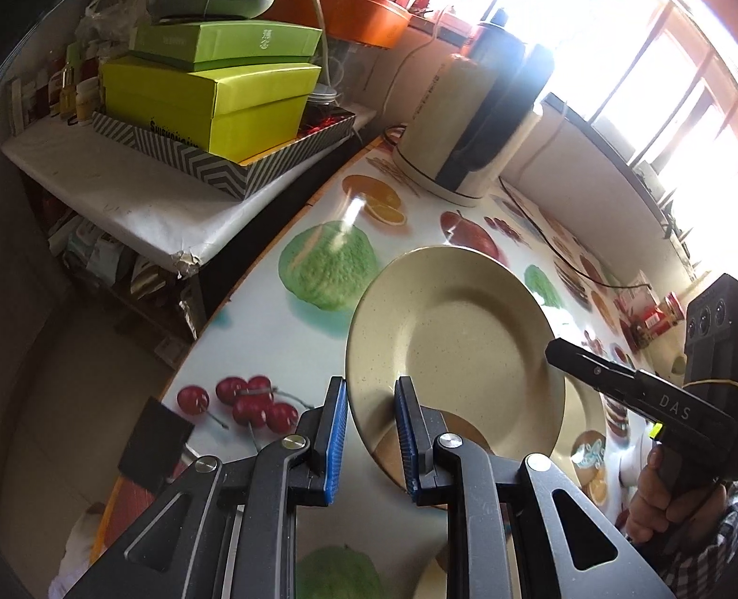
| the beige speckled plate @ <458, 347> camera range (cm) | 15 |
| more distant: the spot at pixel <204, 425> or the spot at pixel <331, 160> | spot at pixel <331, 160> |
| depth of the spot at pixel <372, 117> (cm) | 47 |
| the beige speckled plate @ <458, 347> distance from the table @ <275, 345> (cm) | 11 |
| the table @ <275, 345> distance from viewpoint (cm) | 17 |
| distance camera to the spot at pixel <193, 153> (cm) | 20 |
